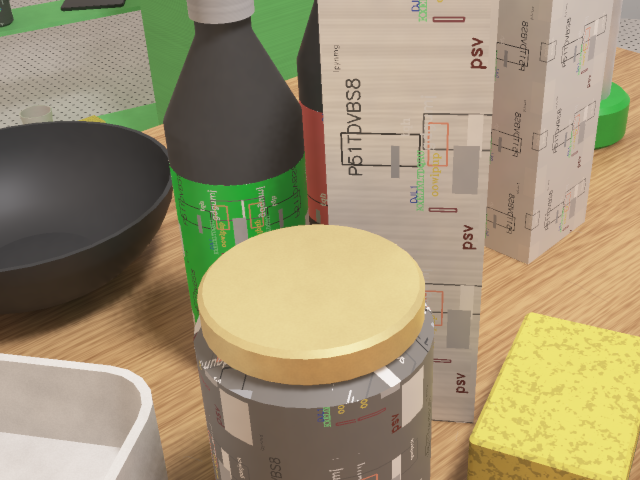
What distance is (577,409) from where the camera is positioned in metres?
0.397

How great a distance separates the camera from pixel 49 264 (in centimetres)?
48.0

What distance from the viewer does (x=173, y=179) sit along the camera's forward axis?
1.417ft

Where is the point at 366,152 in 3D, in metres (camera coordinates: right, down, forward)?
(0.020, -0.037, 0.374)

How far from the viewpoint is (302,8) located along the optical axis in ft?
4.992

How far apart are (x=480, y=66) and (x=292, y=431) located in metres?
0.158

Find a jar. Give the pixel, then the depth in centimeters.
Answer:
(316, 358), 28.7 centimeters

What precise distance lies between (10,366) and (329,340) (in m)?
0.205

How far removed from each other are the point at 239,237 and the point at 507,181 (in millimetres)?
199

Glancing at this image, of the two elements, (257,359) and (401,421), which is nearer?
(257,359)

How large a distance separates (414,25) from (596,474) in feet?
0.645

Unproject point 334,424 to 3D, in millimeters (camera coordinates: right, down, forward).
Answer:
(5, 62, 298)

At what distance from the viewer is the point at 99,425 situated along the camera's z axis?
43.5 cm

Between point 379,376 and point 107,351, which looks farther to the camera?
point 107,351

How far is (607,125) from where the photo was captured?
68.0 centimetres

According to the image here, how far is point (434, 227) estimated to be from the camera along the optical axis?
38.8cm

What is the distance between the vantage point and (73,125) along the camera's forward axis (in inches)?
24.92

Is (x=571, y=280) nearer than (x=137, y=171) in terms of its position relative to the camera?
Yes
